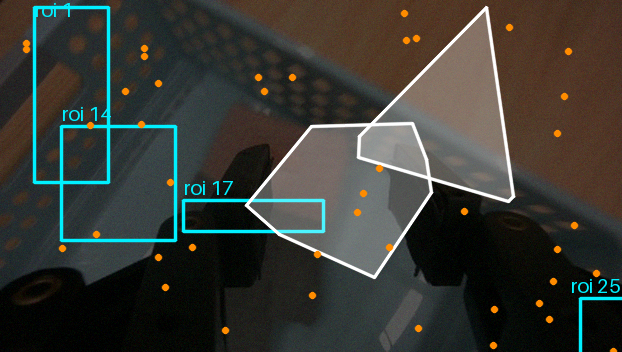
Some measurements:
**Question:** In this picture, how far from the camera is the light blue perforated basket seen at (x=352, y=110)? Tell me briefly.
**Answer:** Looks like 6.7 in.

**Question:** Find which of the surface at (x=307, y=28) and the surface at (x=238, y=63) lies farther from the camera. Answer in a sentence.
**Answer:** The surface at (x=307, y=28) is the more distant one.

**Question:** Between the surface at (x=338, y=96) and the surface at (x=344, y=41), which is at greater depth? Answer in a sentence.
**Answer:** It's the surface at (x=344, y=41).

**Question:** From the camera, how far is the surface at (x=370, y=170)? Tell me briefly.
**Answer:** 8.8 in.

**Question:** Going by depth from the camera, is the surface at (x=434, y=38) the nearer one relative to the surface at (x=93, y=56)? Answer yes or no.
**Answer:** No.

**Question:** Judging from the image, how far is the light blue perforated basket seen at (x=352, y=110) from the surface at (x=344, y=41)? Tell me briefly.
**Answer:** roughly 4.1 in

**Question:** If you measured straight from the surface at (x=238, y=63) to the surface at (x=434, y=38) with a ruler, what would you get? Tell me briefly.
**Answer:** Estimated: 6.0 in.

